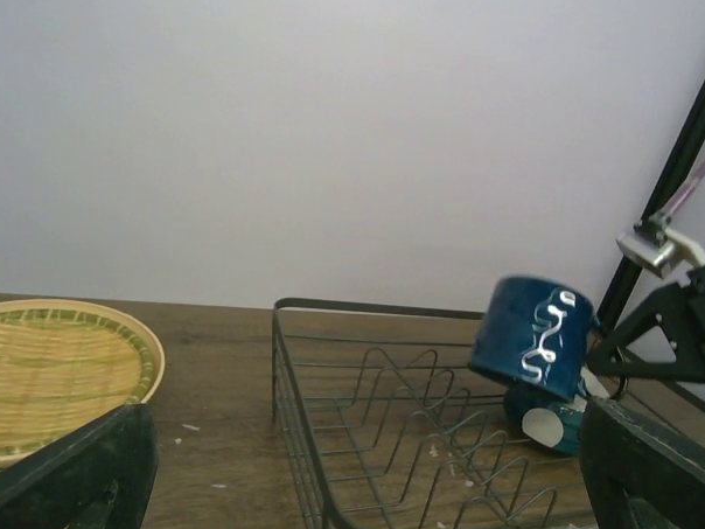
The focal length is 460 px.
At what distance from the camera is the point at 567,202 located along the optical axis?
2.441ft

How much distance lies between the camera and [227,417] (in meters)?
0.434

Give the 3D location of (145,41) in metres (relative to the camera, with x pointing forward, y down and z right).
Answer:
(0.479, -0.234, -0.217)

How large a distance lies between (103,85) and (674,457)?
1.856 feet

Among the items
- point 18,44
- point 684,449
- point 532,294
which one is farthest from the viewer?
point 18,44

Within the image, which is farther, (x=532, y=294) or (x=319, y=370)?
(x=319, y=370)

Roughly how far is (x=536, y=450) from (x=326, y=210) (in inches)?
15.17

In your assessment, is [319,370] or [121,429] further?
[319,370]

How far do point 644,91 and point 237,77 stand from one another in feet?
2.031

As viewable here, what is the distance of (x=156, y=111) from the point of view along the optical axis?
1.676 ft

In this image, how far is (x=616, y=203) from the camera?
2.558 ft

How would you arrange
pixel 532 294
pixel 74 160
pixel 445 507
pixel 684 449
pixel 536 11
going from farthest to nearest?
pixel 536 11
pixel 74 160
pixel 445 507
pixel 532 294
pixel 684 449

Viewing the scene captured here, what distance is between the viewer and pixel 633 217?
0.807 metres

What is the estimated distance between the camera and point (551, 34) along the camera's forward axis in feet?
2.008

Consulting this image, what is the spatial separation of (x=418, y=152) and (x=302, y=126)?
164mm

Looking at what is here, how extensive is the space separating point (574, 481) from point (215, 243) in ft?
1.619

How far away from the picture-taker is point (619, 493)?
8.0cm

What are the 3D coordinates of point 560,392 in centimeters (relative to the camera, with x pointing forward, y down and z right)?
(33.9, 9.7, 15.7)

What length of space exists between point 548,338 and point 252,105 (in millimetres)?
409

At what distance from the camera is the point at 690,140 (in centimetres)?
74.4

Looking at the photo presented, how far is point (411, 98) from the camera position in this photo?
1.941 feet

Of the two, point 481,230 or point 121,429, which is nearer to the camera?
point 121,429

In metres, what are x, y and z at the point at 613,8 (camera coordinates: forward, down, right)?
(0.624, -0.359, 0.366)
